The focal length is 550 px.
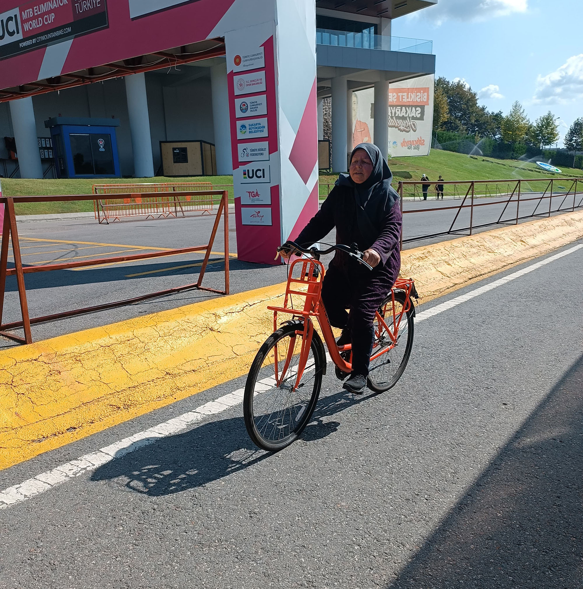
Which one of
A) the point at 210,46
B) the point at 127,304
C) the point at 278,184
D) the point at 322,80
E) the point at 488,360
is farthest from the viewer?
the point at 322,80

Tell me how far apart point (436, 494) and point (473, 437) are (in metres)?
0.74

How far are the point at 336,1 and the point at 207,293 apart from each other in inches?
1816

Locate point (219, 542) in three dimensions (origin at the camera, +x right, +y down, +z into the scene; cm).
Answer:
(-33, 112, 246)

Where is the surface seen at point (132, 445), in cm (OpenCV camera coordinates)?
(-98, 93, 336)

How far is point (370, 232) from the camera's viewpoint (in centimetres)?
383

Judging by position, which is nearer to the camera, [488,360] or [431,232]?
[488,360]

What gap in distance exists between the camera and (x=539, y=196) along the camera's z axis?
18.7m

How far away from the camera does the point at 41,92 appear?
611 inches

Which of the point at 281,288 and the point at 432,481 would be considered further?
the point at 281,288

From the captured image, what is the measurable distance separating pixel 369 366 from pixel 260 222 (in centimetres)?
506

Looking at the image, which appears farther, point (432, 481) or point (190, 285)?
point (190, 285)

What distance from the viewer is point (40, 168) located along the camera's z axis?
3791 centimetres

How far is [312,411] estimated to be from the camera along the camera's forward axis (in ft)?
11.8

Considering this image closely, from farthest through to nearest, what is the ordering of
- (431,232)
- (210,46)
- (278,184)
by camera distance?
(431,232) → (210,46) → (278,184)

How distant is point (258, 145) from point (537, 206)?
10.6 metres

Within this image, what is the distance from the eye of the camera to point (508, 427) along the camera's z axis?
356 cm

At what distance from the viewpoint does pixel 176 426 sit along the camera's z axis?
3.62 meters

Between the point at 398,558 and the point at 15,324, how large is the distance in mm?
3764

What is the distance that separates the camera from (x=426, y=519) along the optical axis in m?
2.62

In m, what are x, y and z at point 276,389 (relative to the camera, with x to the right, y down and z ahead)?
(-0.09, 0.59, 3.40)

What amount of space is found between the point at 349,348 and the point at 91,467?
183cm

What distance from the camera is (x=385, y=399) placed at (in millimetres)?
4105
